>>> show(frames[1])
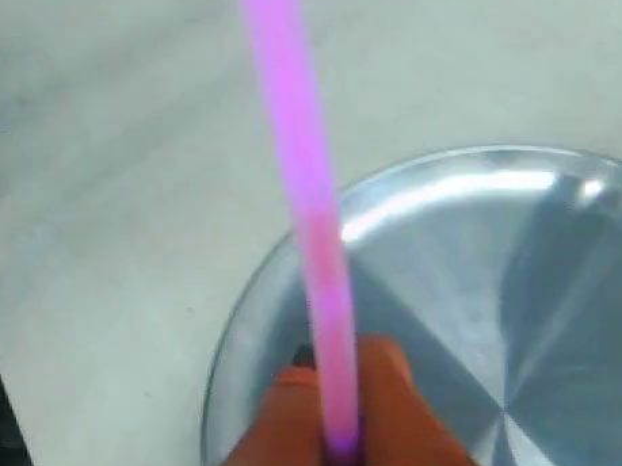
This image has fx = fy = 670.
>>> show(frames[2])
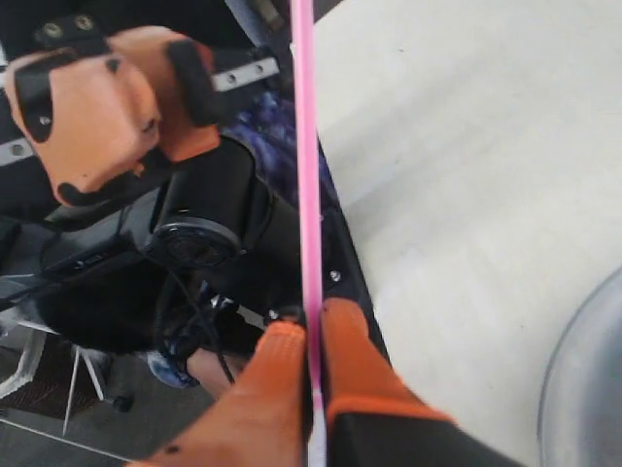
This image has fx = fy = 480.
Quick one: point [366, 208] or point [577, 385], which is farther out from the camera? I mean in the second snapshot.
I'd go with point [366, 208].
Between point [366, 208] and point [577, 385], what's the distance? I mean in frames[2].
Close to 24.6 cm.
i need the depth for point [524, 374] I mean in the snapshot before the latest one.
Close to 29.1 cm.
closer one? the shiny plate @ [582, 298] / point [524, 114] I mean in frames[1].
Looks like the shiny plate @ [582, 298].
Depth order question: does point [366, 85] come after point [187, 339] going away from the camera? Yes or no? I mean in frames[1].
Yes.
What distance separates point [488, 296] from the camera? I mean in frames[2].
I'd say 34.8 cm.
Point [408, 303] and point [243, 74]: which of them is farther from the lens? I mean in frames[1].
Point [243, 74], it's more distant.
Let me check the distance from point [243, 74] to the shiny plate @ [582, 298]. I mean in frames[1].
They're about 24.0 cm apart.
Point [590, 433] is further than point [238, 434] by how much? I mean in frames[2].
Roughly 18.8 cm farther from the camera.
